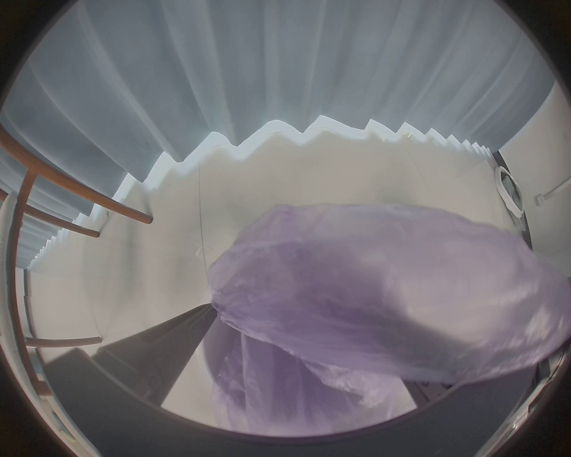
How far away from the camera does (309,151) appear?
0.461 meters

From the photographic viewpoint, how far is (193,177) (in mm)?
432

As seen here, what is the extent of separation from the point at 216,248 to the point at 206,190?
17.6cm

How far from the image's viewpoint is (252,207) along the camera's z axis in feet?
1.337

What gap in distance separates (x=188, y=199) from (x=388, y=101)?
0.731 m

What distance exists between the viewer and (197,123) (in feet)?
1.207

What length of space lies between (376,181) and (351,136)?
7.74 inches

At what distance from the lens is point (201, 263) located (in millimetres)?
369

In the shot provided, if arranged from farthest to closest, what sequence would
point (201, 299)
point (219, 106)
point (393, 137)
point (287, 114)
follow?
point (393, 137), point (287, 114), point (201, 299), point (219, 106)

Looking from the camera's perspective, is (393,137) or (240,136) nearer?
(240,136)

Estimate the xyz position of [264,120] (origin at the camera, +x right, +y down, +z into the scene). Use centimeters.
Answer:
(-6.6, -34.5, 43.0)

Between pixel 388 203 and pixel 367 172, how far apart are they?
119 millimetres

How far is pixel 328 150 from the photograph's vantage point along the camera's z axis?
18.23 inches

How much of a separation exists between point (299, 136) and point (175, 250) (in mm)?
523

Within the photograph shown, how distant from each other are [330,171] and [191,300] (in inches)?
21.10

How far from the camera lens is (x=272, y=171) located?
1.435 feet

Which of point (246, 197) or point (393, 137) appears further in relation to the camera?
point (393, 137)

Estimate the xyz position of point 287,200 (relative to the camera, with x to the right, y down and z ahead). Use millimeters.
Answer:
(5, -74, 414)

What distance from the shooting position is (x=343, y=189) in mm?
428

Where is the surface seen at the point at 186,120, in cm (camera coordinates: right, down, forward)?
(-27.7, -30.1, 33.4)

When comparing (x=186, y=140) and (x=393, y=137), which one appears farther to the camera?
(x=393, y=137)

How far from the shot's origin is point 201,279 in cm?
35.9

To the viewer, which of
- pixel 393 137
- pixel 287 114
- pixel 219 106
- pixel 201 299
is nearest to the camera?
pixel 219 106
